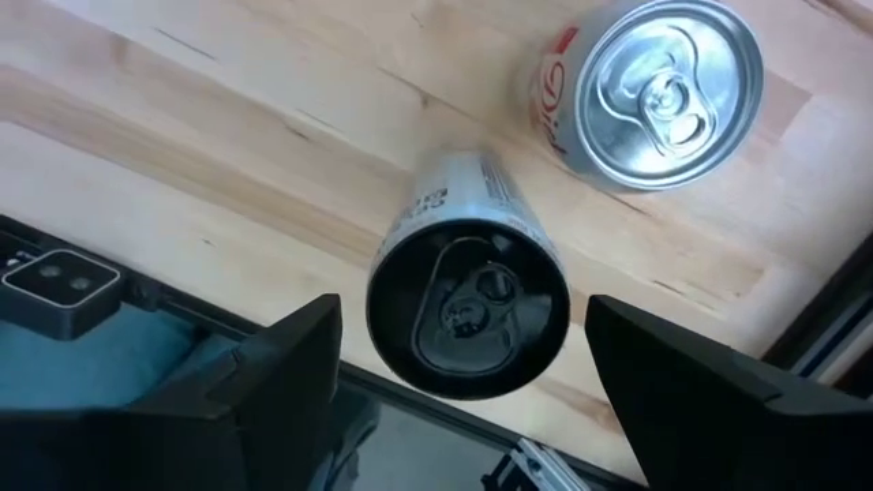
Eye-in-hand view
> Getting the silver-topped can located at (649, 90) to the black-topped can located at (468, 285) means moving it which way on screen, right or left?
left
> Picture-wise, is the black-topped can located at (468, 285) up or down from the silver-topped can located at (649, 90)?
down
